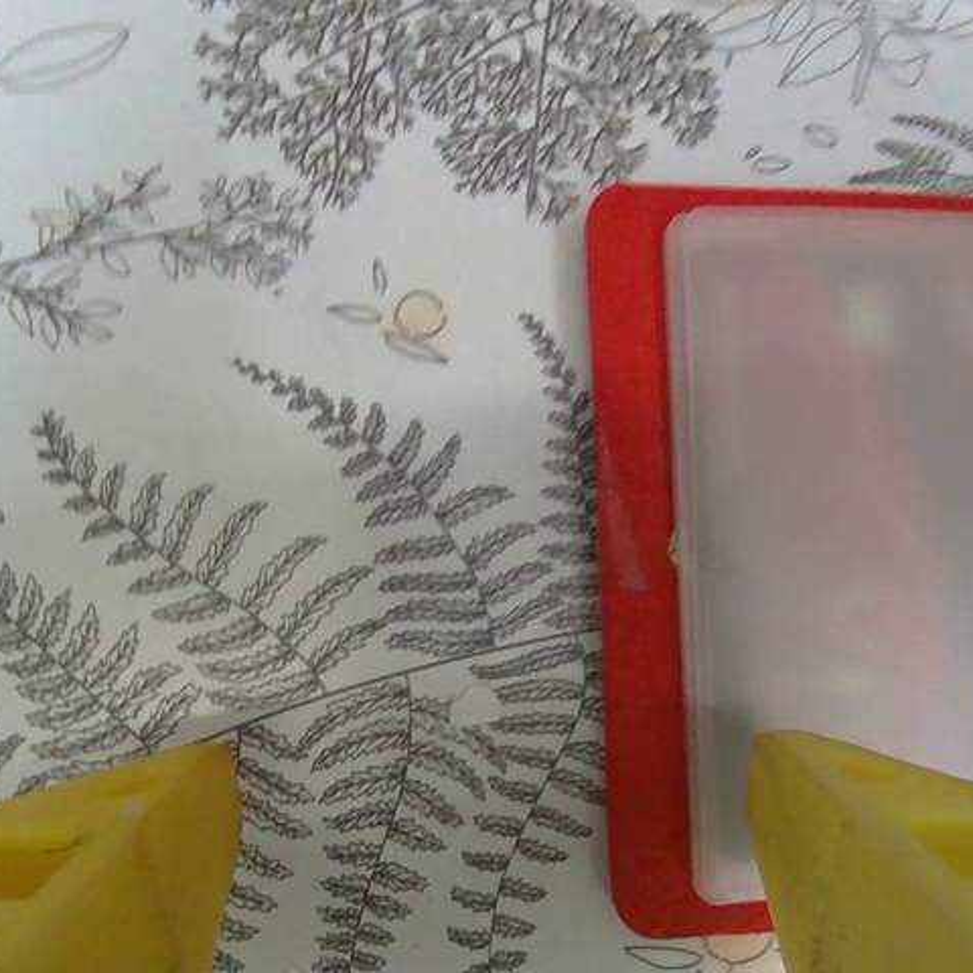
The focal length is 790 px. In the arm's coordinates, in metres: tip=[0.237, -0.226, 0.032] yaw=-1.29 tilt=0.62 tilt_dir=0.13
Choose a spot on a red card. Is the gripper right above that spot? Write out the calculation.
Red card: at (649, 850)
Going straight down, the gripper lands at: (479, 749)
Offset right in the picture ≈ 0.024 m
Offset up in the picture ≈ -0.014 m
Picture right, in the arm's axes = (cos(yaw), sin(yaw)) = (cos(-1.29), sin(-1.29)) = (0.277, -0.961)
Picture up, in the arm's axes = (-sin(yaw), cos(yaw)) = (0.961, 0.277)
Move = offset right × picture right + offset up × picture up = 0.024 × (0.277, -0.961) + (-0.014) × (0.961, 0.277) = (-0.007, -0.027) m
Target = tip + move = (0.237, -0.226) + (-0.007, -0.027) = (0.230, -0.253) m
Distance to move = √((-0.007)² + (-0.027)²) = 0.028 m
Lined up (within 0.02 m)? 0.028 ≥ 0.02, so no
